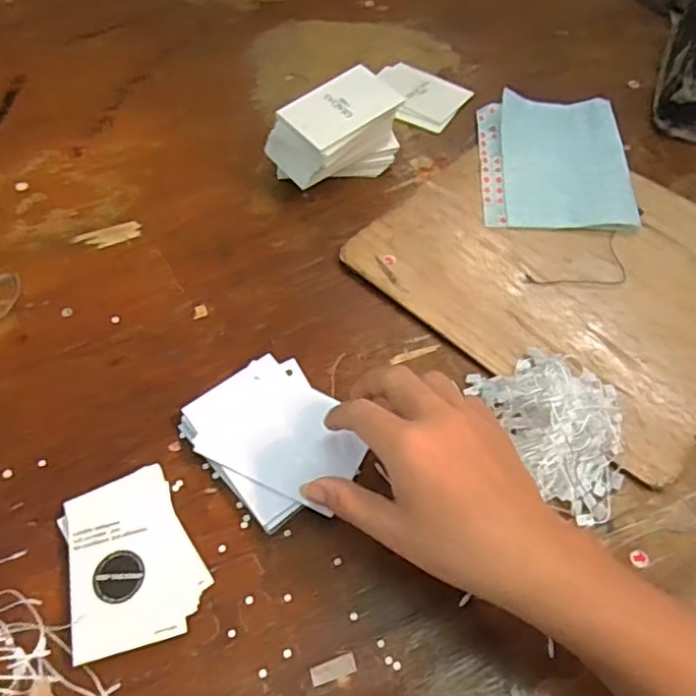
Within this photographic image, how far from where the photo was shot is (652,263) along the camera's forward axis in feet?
1.58

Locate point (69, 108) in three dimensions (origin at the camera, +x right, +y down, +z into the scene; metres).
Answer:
(-0.276, -0.237, 0.609)

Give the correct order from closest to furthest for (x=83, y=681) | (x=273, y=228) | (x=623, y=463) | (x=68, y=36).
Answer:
1. (x=83, y=681)
2. (x=623, y=463)
3. (x=273, y=228)
4. (x=68, y=36)

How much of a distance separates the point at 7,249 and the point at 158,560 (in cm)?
30.4

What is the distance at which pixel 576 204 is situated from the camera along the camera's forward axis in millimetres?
515

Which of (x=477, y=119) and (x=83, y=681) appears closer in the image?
(x=83, y=681)

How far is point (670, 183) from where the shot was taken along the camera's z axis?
539 millimetres

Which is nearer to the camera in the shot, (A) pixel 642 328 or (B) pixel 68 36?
(A) pixel 642 328

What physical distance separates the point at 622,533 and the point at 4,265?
1.637 feet

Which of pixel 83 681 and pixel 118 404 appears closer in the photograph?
pixel 83 681

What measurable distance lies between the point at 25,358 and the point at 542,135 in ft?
1.54

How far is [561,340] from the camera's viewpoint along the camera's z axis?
0.44 meters

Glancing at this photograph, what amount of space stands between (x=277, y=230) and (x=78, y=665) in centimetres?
33.6

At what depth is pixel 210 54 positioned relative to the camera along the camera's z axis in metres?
0.65

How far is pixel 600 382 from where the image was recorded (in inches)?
16.70

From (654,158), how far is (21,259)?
556 millimetres

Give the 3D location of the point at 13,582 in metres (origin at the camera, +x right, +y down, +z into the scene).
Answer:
(-0.200, 0.140, 0.367)

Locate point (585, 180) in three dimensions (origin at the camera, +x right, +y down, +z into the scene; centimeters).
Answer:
(20.3, -14.3, 52.6)

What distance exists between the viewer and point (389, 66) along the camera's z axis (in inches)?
25.09

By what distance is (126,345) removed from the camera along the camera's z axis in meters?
0.46

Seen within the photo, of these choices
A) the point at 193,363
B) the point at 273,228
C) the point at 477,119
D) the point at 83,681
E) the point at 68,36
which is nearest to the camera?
the point at 83,681

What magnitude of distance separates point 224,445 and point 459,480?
0.548ft

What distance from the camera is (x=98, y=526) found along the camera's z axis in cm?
37.3
